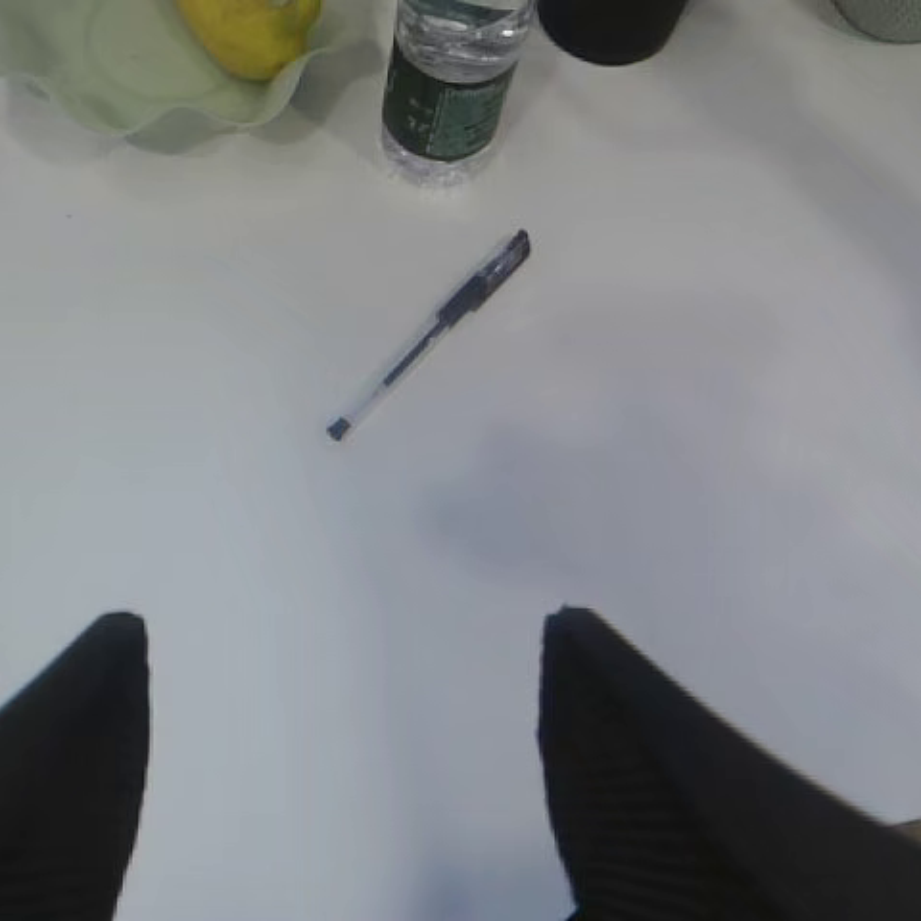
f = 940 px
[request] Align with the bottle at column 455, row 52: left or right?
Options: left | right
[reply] right
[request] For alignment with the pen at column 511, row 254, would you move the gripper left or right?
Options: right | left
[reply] right
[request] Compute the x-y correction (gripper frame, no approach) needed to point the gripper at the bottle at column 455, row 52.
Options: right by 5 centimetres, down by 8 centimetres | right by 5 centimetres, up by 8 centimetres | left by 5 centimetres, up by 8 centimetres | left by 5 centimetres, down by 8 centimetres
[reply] right by 5 centimetres, up by 8 centimetres
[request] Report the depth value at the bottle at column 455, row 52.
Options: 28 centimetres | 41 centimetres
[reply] 41 centimetres
